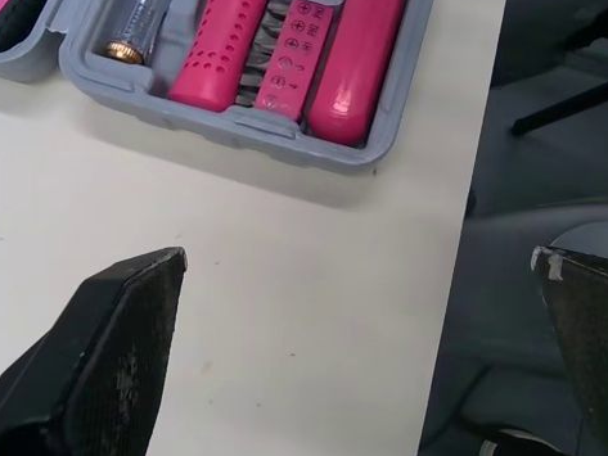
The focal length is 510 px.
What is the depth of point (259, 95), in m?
0.178
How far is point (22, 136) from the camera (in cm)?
18.8
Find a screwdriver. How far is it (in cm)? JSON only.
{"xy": [343, 107], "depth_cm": 17.6}
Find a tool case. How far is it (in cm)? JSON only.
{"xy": [66, 40], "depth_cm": 17.6}
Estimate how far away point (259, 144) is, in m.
0.176
